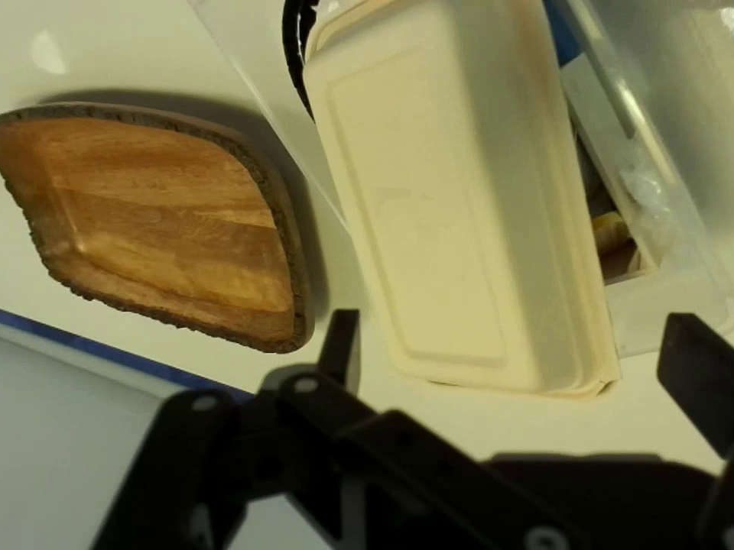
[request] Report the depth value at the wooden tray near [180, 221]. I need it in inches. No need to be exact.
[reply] 26 in
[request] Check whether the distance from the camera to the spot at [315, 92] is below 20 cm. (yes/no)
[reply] no
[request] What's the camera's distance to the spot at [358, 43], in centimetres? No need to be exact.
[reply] 28 cm
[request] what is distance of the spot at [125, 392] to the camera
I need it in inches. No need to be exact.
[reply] 42 in
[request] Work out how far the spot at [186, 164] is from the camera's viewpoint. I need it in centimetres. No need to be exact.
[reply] 60 cm
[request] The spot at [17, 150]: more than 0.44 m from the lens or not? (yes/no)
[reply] yes
